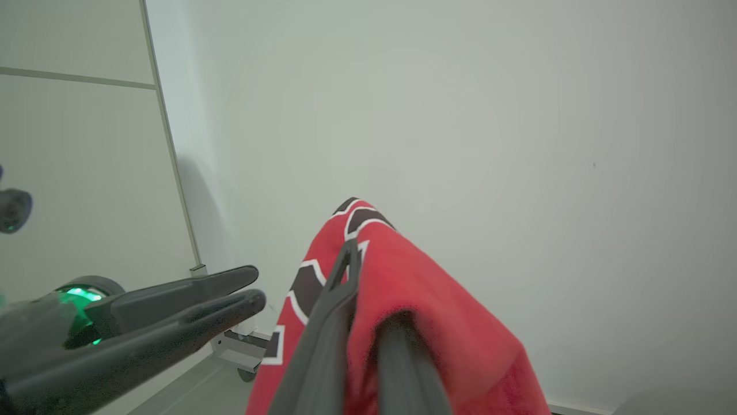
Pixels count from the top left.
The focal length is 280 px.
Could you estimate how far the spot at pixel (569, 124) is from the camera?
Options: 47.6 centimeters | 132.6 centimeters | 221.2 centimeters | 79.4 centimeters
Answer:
47.6 centimeters
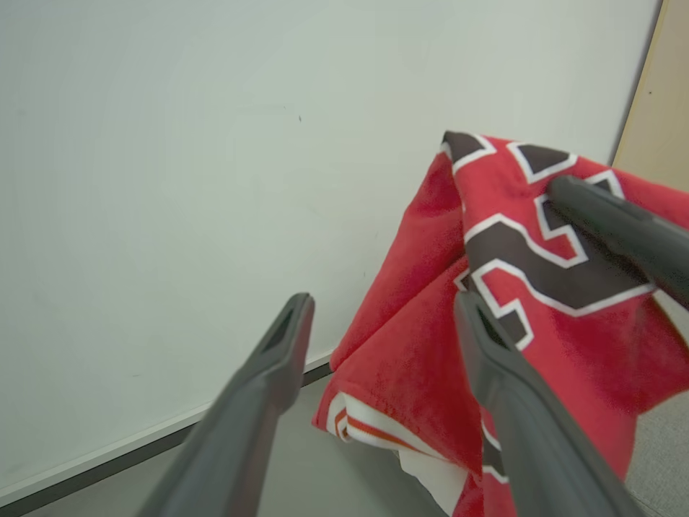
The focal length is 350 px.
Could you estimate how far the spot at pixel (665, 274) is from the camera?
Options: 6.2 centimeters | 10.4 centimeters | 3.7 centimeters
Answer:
10.4 centimeters
